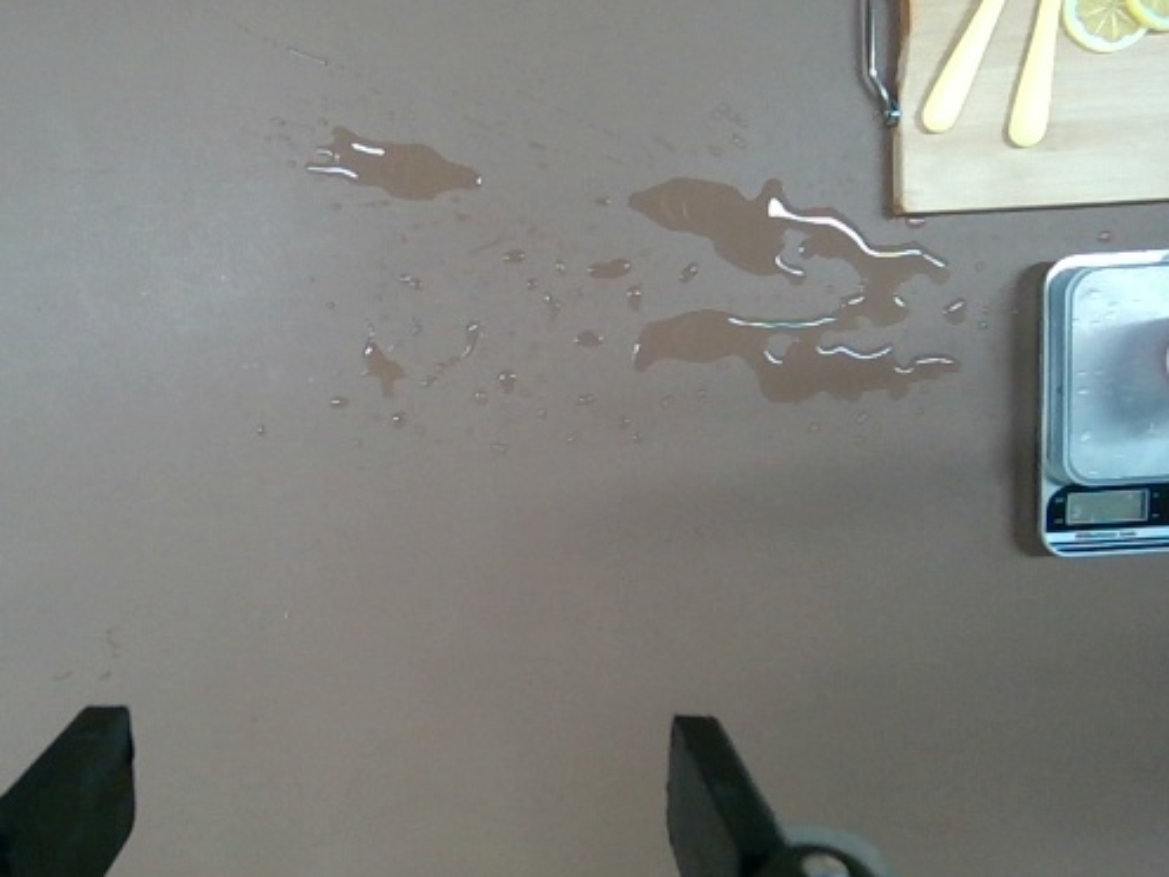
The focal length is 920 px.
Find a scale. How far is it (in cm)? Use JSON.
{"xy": [1125, 338], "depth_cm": 58.4}
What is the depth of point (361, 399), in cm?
63.1
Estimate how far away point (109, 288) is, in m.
0.622
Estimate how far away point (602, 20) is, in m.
0.599
